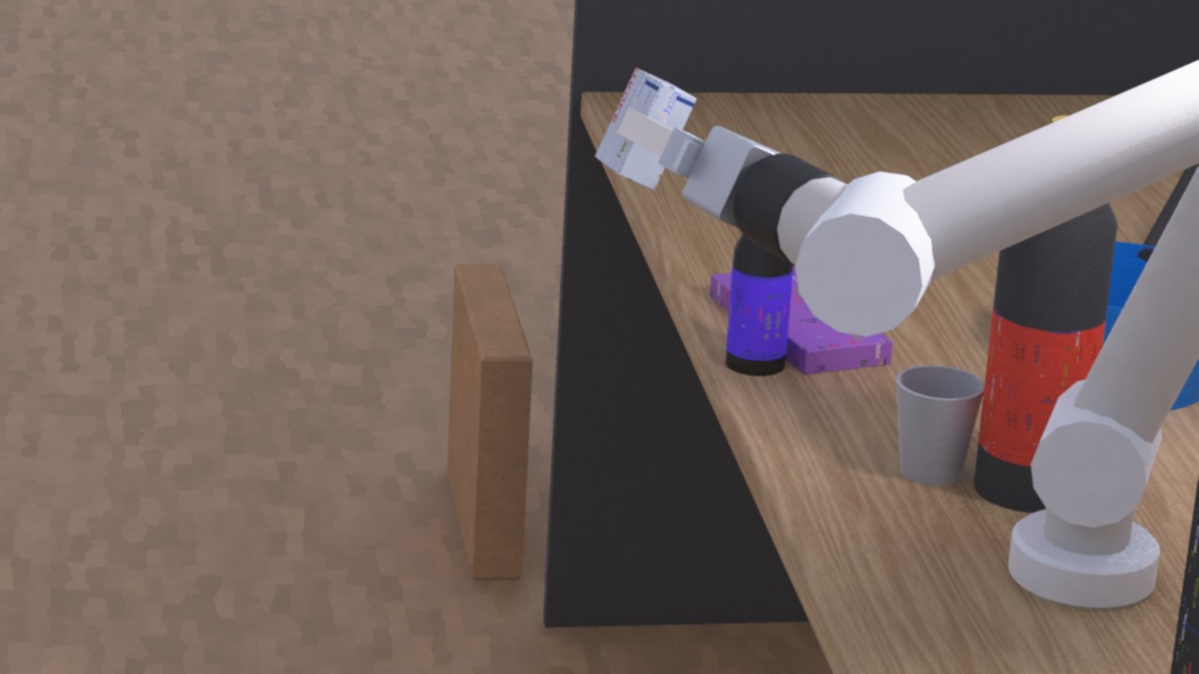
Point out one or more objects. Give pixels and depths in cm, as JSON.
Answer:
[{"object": "box", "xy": [654, 107], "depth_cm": 217.9}]

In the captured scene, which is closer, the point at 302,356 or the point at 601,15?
the point at 601,15

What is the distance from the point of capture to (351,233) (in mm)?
4782

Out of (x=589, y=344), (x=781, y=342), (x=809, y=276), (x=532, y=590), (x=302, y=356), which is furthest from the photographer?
(x=302, y=356)

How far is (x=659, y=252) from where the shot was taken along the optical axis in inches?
111.93

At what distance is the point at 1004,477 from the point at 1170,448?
20.7cm

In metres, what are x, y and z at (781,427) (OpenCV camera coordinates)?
(0.152, 0.075, 2.470)

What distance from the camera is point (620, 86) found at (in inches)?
130.31

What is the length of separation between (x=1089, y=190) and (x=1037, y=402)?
36.4 centimetres

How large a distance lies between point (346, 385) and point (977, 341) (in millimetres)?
1688

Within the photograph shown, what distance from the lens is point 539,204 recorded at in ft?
16.270

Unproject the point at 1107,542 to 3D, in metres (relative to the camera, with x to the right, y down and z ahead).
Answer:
(0.376, 0.152, 2.191)

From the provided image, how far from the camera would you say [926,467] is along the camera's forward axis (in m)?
2.372

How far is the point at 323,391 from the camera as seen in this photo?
13.719ft

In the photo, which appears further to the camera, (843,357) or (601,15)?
(601,15)

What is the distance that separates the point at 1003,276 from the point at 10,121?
3236mm

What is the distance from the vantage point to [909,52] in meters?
3.345

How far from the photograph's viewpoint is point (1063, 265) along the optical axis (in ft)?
7.418
